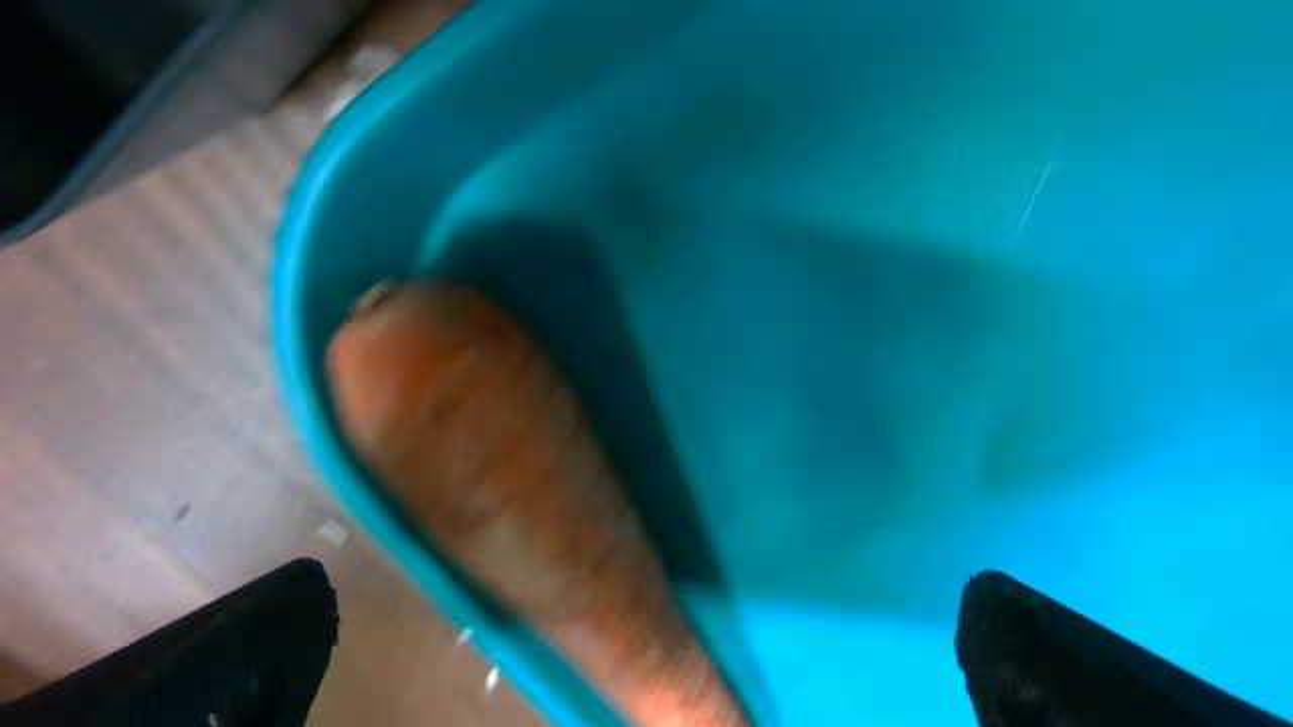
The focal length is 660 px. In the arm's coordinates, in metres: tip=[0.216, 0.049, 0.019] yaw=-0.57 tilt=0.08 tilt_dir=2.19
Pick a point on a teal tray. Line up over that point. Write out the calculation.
Teal tray: pixel (877, 235)
Going straight down, the gripper lands at: (645, 559)
Error right in the picture ≈ 0.032 m
Error up in the picture ≈ 0.048 m
Picture right, in the arm's axes = (cos(yaw), sin(yaw)) = (cos(-0.57), sin(-0.57)) = (0.842, -0.540)
Picture up, in the arm's axes = (-sin(yaw), cos(yaw)) = (0.540, 0.842)
Move = error right × picture right + error up × picture up = 0.032 × (0.842, -0.540) + 0.048 × (0.540, 0.842) = (0.053, 0.023) m
Target = tip + move = (0.216, 0.049) + (0.053, 0.023) = (0.269, 0.072) m
Length of the move = √(0.053² + 0.023²) = 0.058 m
Lined up before moving (within 0.02 m)? 0.058 ≥ 0.02, so no
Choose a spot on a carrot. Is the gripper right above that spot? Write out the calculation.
Carrot: pixel (465, 425)
Going straight down, the gripper lands at: (645, 559)
Error right in the picture ≈ -0.023 m
Error up in the picture ≈ 0.028 m
Picture right, in the arm's axes = (cos(yaw), sin(yaw)) = (cos(-0.57), sin(-0.57)) = (0.842, -0.540)
Picture up, in the arm's axes = (-sin(yaw), cos(yaw)) = (0.540, 0.842)
Move = error right × picture right + error up × picture up = -0.023 × (0.842, -0.540) + 0.028 × (0.540, 0.842) = (-0.004, 0.036) m
Target = tip + move = (0.216, 0.049) + (-0.004, 0.036) = (0.212, 0.085) m
Length of the move = √((-0.004)² + 0.036²) = 0.036 m
Lined up (within 0.02 m)? 0.036 ≥ 0.02, so no
